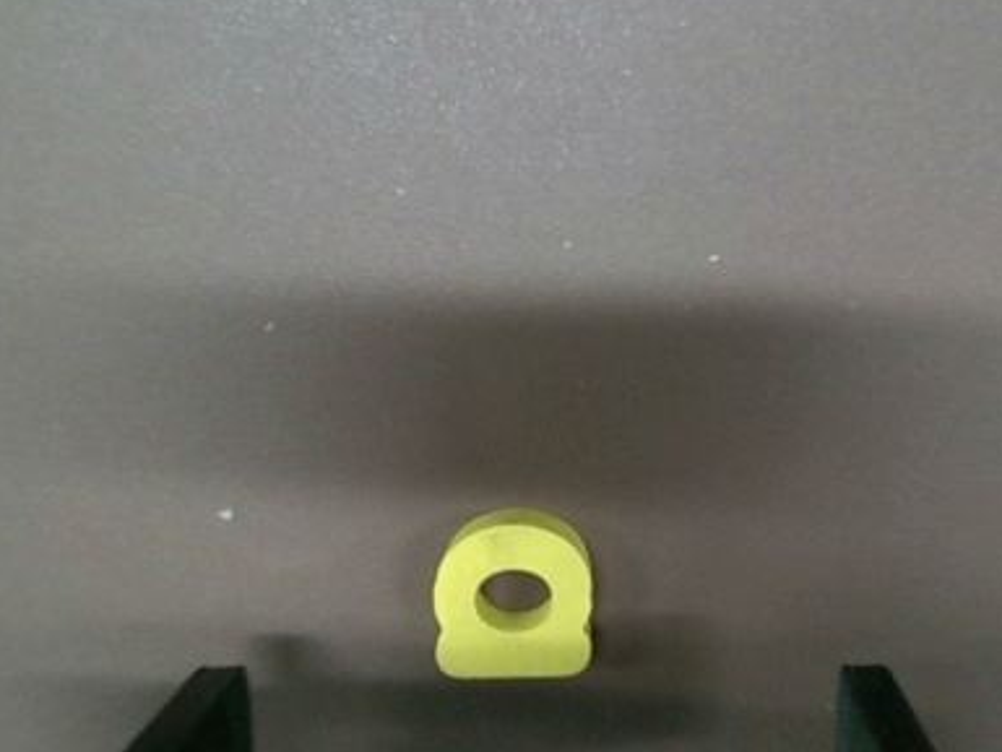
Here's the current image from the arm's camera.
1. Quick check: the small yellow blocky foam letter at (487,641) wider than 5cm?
nope
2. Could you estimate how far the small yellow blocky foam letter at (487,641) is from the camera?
Estimated at 15.7cm.
